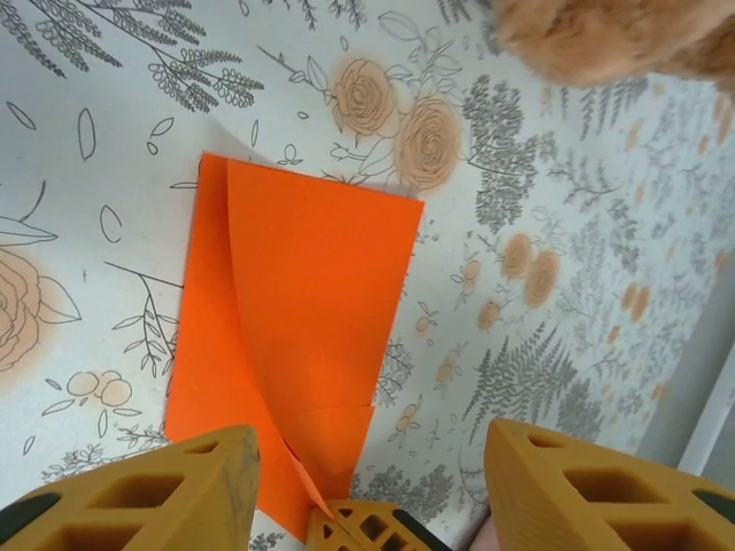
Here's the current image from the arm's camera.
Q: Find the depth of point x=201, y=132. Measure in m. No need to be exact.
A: It's 0.14 m away.
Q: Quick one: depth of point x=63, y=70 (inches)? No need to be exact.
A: Somewhere near 4 in.
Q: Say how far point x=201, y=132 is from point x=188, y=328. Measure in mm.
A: approx 64 mm
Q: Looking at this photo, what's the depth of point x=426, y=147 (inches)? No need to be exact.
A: Its depth is about 8 in.
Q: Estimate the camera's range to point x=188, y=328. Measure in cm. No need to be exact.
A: I'd say 15 cm.
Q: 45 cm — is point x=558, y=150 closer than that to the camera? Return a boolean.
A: True
